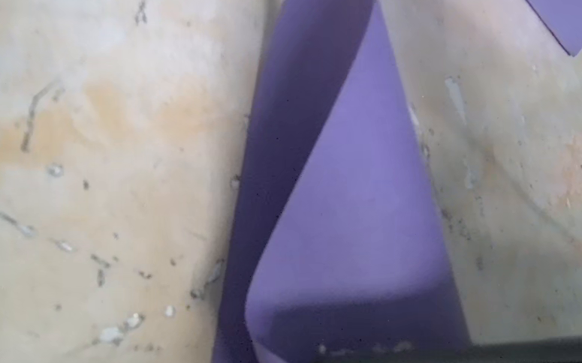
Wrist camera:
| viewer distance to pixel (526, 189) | 255 millimetres. |
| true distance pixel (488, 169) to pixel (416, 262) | 131 millimetres. |
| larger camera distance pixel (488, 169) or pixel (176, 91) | Pixel (488, 169). |
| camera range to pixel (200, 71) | 115 millimetres. |
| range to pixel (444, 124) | 201 millimetres. |
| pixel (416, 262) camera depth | 108 millimetres. |
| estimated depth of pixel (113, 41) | 100 millimetres. |
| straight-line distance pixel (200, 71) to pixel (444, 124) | 116 millimetres. |
